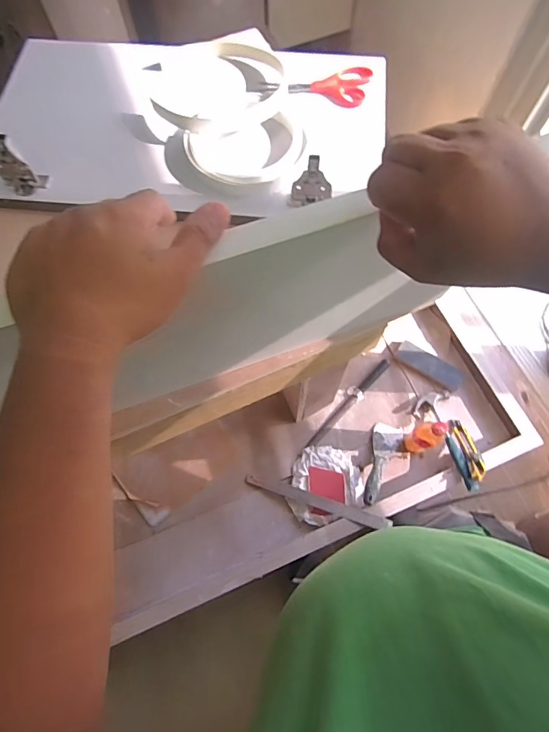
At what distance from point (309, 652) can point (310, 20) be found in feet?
6.509

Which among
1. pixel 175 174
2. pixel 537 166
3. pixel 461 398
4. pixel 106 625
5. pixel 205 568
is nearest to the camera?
pixel 537 166

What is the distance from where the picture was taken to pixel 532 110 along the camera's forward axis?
112.9 cm

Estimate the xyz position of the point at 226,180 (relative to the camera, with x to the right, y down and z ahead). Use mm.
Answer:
(-67, -258, 586)

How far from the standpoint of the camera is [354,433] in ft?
3.391

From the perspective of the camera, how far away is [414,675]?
0.719 feet

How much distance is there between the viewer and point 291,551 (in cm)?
92.4

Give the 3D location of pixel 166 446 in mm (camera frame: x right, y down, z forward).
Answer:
(-256, 192, 1006)

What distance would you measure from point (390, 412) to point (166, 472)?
561 mm

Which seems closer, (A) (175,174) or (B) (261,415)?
(A) (175,174)

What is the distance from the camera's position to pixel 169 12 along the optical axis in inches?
48.84

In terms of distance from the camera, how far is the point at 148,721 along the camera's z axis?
3.768 ft

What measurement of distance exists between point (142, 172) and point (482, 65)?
1141 mm

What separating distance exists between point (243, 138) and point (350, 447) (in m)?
0.705

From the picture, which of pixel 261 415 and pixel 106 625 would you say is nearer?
pixel 106 625

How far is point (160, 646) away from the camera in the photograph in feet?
3.870

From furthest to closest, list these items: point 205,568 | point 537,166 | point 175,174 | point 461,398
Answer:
1. point 461,398
2. point 205,568
3. point 175,174
4. point 537,166

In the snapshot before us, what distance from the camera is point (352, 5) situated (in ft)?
5.168

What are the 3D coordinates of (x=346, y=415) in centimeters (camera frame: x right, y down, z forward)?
(17.8, 12.2, 104.8)

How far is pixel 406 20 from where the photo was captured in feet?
4.695

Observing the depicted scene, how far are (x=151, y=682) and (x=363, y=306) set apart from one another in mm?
1242

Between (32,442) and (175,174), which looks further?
(175,174)

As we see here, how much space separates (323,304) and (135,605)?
773 mm
